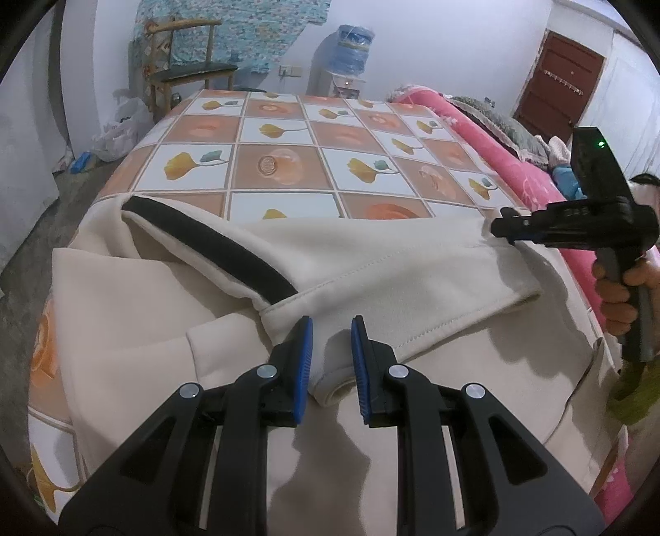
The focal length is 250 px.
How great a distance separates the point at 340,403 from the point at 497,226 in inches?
8.32

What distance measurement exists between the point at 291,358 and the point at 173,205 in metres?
0.116

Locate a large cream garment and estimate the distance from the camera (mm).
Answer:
[392,280], 135 mm

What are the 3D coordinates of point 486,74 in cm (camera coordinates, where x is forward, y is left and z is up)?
(161.0, -151.2, 184.0)

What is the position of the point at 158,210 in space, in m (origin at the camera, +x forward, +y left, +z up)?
(0.125, 0.104, 0.031)

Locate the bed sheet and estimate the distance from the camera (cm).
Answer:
(314, 144), 29.4 cm

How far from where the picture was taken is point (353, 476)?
0.083 m

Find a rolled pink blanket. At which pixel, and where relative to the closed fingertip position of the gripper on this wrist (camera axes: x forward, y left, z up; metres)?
[495,165], offset (0.271, -0.327, 0.229)

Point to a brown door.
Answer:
(557, 83)

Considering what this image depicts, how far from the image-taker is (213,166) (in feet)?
0.733

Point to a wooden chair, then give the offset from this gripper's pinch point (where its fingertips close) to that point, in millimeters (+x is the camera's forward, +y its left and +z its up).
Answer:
(186, 70), offset (710, 732, 1004)

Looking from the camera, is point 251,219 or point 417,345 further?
point 251,219

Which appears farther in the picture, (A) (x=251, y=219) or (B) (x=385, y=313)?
(A) (x=251, y=219)

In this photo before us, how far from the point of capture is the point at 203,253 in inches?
4.67

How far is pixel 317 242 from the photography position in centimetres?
15.0

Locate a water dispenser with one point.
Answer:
(351,54)

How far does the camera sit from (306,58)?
1.408 metres

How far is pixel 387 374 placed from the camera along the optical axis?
0.074 metres

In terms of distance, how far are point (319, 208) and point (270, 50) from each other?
5.985 feet

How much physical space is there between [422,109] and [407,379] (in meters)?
0.605

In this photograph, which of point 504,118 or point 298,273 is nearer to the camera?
point 298,273

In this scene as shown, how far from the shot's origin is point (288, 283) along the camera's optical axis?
118 millimetres

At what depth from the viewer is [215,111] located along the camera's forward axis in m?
0.309
